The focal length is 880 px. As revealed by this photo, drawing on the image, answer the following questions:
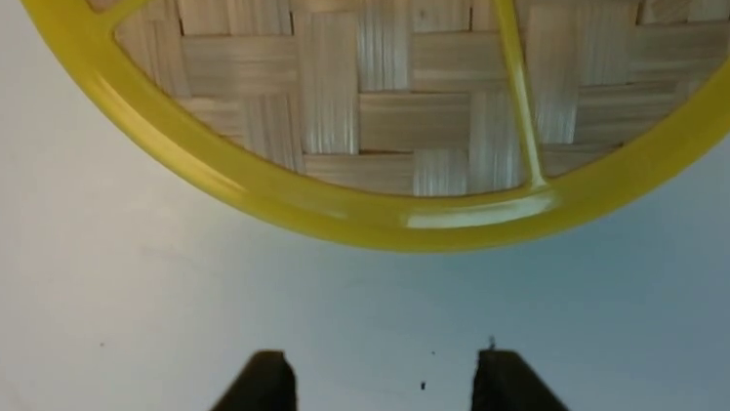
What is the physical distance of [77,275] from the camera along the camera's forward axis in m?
0.24

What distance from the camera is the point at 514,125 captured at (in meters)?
0.22

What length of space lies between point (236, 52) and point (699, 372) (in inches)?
6.08

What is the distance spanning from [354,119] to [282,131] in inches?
0.71

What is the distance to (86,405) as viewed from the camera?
0.787 feet

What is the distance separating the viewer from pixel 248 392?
100mm

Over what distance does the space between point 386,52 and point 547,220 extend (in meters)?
0.06

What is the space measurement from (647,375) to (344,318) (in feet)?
0.28

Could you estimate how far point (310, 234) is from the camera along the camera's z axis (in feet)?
0.73

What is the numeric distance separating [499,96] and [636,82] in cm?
3.5

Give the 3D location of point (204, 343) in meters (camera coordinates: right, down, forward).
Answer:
(-0.044, 0.037, 0.240)

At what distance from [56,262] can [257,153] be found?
6.5 cm

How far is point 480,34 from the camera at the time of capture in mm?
210

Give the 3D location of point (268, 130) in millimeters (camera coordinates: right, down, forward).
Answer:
(-24, -18, 216)

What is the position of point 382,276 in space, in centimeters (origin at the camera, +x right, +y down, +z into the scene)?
(0.5, 1.9, 24.0)

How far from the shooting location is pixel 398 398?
0.24m

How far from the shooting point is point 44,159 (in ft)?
0.76

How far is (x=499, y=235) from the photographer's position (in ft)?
0.74
